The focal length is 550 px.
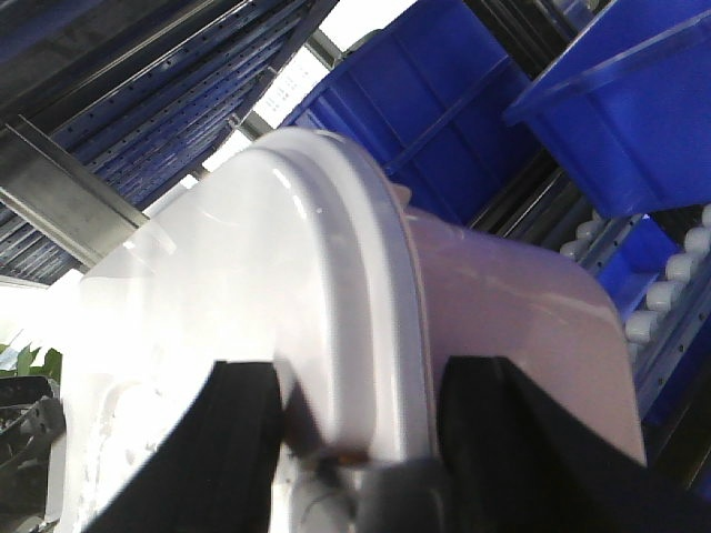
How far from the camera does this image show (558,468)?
7.4 centimetres

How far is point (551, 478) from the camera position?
0.075 metres

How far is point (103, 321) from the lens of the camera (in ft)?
0.738

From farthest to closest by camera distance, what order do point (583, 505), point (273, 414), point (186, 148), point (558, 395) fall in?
1. point (186, 148)
2. point (558, 395)
3. point (273, 414)
4. point (583, 505)

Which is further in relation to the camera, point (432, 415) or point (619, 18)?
point (619, 18)

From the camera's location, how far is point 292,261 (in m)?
0.117

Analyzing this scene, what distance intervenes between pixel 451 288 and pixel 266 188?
0.163 feet

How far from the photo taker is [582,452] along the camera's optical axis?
0.252 feet

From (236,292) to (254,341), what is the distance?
0.017 meters

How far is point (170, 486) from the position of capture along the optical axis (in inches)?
2.89

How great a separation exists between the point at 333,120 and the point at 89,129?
35.6 cm

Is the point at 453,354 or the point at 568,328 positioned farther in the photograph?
the point at 568,328

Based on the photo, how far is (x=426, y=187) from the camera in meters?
0.828

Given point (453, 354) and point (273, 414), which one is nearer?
point (273, 414)

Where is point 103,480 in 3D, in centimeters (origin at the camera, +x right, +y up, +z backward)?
(-8.8, -8.2, -19.5)

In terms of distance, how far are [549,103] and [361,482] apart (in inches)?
21.01

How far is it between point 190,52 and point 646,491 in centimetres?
89.8

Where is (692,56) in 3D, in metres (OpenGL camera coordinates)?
(0.259, 0.147, -0.424)

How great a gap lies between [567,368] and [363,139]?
27.93 inches

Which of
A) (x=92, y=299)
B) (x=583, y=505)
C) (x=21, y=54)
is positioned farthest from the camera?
(x=21, y=54)

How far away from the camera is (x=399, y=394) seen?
0.100 metres

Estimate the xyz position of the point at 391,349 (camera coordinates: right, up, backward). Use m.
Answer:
(0.007, -0.019, -0.103)

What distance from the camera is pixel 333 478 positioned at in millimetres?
99
